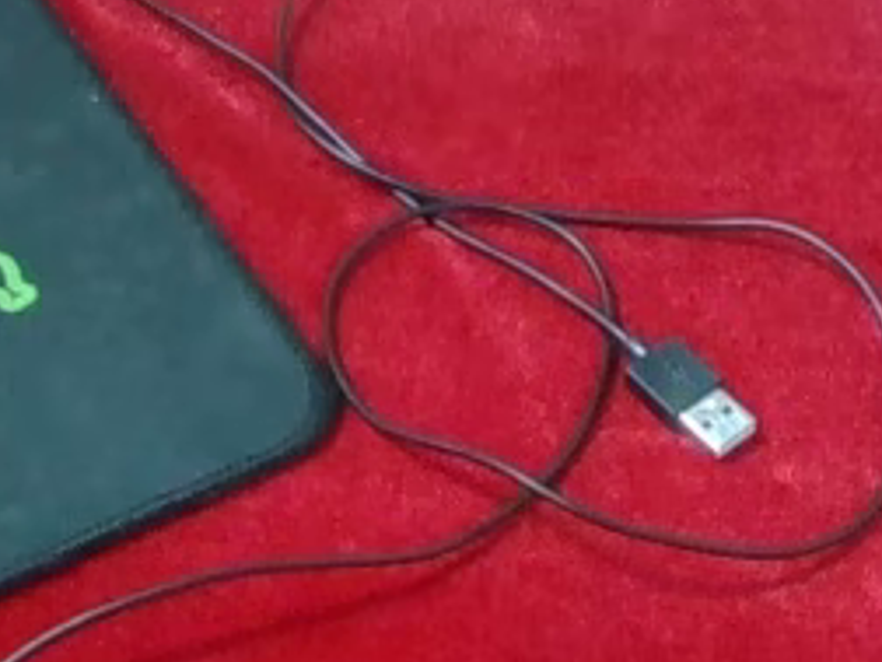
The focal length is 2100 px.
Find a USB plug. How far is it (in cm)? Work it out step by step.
Position in the image: (680, 387)
Edges: (644, 350), (741, 447)
Size in the image = sqrt((741 - 644)**2 + (447 - 350)**2) = 137 px
Actual size ~ 3.2 cm
Distance = focal length * actual size / size in the image = 2100 * 3.2 / 137 = 49.1 cm
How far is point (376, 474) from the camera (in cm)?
45.7
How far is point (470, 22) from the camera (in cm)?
55.2
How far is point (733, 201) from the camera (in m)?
0.505
